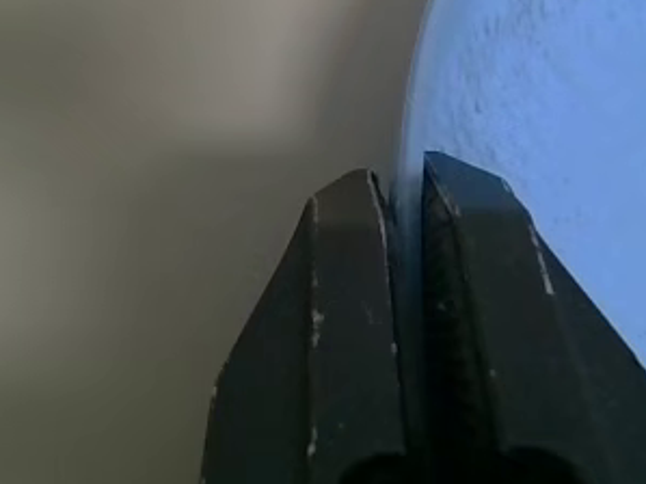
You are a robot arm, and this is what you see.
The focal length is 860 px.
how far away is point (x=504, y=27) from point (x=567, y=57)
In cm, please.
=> 1.2 centimetres or so.
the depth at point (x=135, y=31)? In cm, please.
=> Close to 11.9 centimetres.
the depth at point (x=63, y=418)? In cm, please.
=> The camera is 9.8 centimetres from point (x=63, y=418).
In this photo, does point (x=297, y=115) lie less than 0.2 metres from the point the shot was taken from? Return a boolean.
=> True
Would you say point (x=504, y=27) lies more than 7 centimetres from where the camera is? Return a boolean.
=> True
